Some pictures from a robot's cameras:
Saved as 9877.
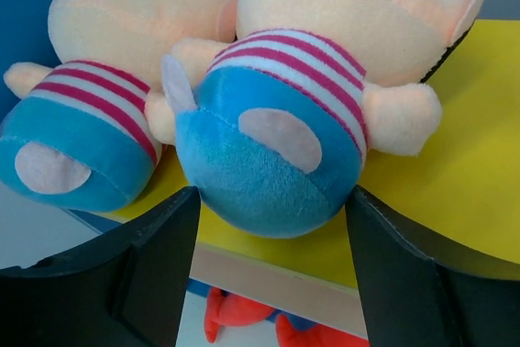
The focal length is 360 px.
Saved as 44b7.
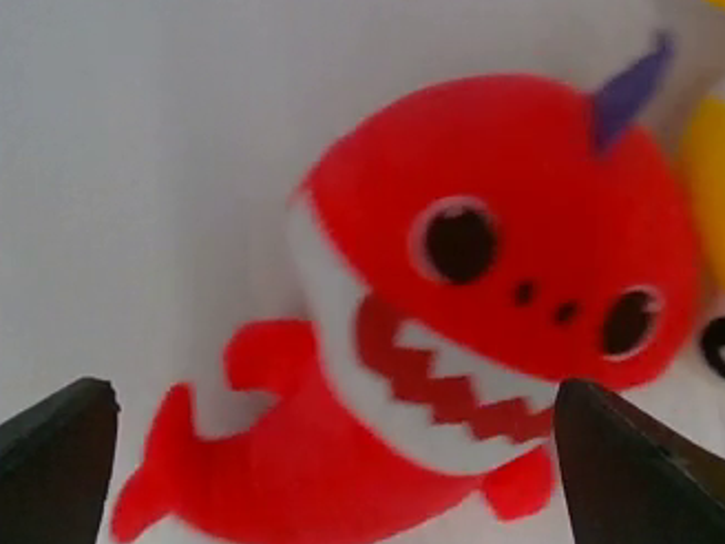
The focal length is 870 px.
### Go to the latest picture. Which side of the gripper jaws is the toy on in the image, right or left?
Right.

